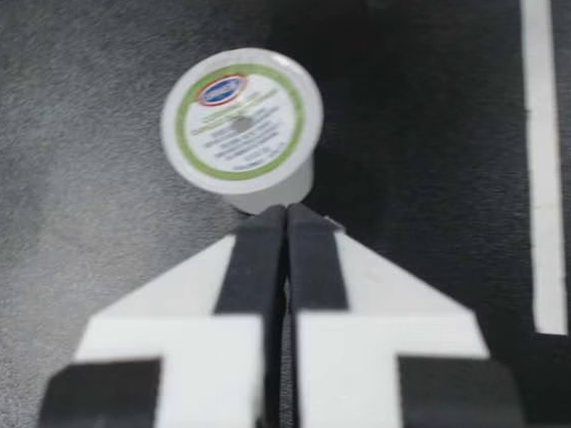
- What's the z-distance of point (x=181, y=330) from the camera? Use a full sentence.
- The picture puts point (x=181, y=330) at a depth of 0.069 m.
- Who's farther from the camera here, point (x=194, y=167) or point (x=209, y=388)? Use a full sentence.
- When point (x=194, y=167) and point (x=209, y=388) are compared by camera distance, the farther is point (x=194, y=167).
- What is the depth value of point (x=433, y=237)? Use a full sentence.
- The depth of point (x=433, y=237) is 0.219 m.
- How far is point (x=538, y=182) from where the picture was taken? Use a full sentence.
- Point (x=538, y=182) is at a depth of 0.222 m.
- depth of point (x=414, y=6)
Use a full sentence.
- Point (x=414, y=6) has a depth from the camera of 0.252 m.
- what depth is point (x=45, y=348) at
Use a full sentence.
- In camera coordinates, point (x=45, y=348) has a depth of 0.220 m.
